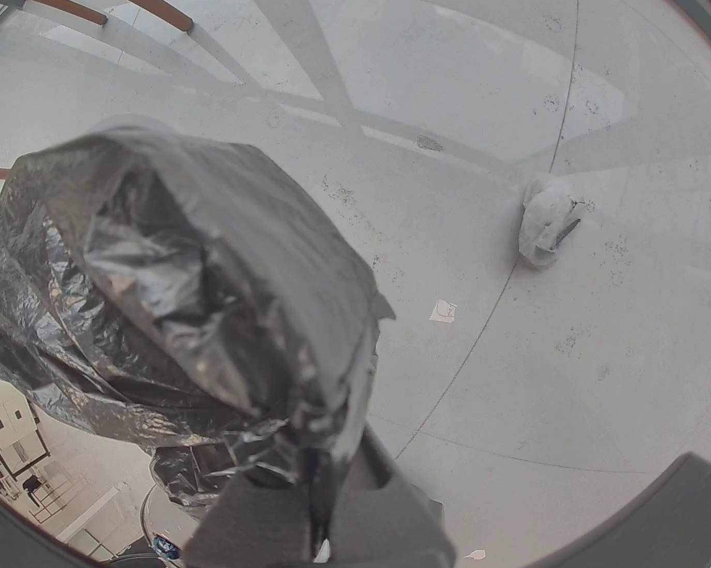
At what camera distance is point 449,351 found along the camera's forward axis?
1.200 ft

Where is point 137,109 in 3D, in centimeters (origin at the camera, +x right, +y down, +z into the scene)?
(-38.6, -30.6, 32.4)

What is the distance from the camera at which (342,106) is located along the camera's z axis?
29.3cm

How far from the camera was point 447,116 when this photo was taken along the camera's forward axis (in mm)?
280

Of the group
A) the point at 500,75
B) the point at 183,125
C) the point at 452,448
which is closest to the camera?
the point at 500,75

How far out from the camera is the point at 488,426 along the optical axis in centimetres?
39.4

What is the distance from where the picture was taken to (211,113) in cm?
31.4

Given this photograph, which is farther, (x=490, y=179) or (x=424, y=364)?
(x=424, y=364)

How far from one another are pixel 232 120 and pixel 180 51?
187mm

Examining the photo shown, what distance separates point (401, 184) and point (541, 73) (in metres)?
0.24

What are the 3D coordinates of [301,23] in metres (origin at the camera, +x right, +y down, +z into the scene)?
(-0.065, -0.354, 0.262)

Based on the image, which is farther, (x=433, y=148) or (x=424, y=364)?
(x=424, y=364)

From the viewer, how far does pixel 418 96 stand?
27.7cm

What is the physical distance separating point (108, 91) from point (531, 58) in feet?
2.41

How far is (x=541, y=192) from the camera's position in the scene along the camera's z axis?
26.4 centimetres

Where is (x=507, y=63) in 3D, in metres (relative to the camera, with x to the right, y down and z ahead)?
(0.199, -0.264, 0.246)

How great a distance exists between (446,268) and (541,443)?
375 millimetres

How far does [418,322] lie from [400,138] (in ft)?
0.78

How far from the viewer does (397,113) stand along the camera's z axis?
0.29 m

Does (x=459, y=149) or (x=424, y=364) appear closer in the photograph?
(x=459, y=149)

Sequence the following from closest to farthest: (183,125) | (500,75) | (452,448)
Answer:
1. (500,75)
2. (183,125)
3. (452,448)

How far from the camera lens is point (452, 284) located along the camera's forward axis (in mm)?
339

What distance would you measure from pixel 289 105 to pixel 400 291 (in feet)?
0.94
